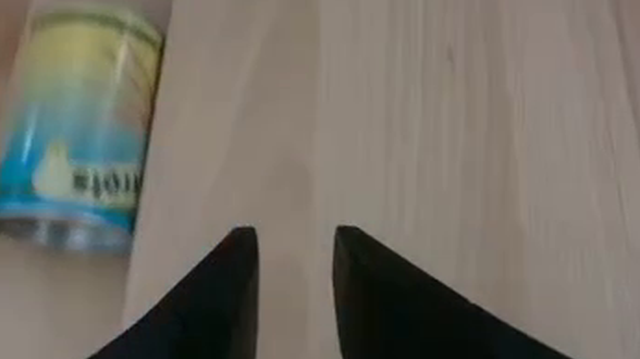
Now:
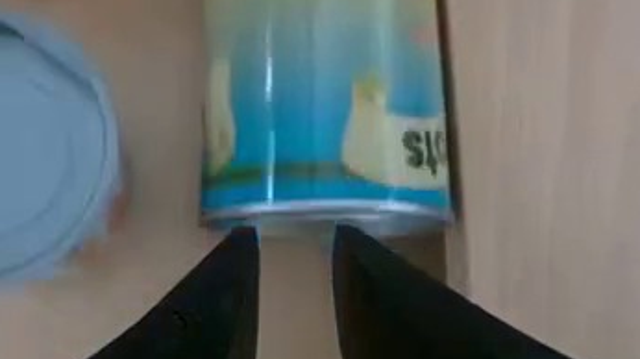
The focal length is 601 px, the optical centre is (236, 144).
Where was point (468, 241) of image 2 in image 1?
[138, 241]
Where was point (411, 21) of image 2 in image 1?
[105, 108]
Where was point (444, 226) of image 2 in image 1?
[128, 233]
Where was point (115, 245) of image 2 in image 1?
out of view
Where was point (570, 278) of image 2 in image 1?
hidden
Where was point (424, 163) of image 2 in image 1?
[92, 189]
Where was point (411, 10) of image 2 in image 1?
[107, 101]
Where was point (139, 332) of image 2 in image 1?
on the gripper
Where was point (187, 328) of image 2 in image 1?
on the gripper
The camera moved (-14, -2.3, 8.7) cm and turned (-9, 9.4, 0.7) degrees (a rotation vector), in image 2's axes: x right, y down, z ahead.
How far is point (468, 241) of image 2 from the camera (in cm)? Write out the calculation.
Same point in image 1: (138, 241)
Lens distortion: small
Without the rotation = (138, 241) rotated by (9, -9.4, -0.7) degrees = (36, 149)
Shift in x = 36 − 468 = -432 px
Pixels from centre = 36 − 236 = -200 px
Depth = (focal length × move right − pixels from centre × move ahead) ÷ shift = (601 × (-14) − (-200) × 8.7) ÷ (-432) = (-8414 − (-1740)) ÷ (-432) = -6674 ÷ (-432) = 15.4 cm
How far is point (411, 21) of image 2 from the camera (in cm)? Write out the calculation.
Same point in image 1: (105, 108)
Lens distortion: small
Without the rotation = (105, 108) rotated by (9, -9.4, -0.7) degrees = (-9, 9)
Shift in x = -9 − 411 = -420 px
Pixels from centre = -9 − 236 = -245 px
Depth = (focal length × move right − pixels from centre × move ahead) ÷ shift = (601 × (-14) − (-245) × 8.7) ÷ (-420) = (-8414 − (-2131.5)) ÷ (-420) = -6282.5 ÷ (-420) = 15.0 cm
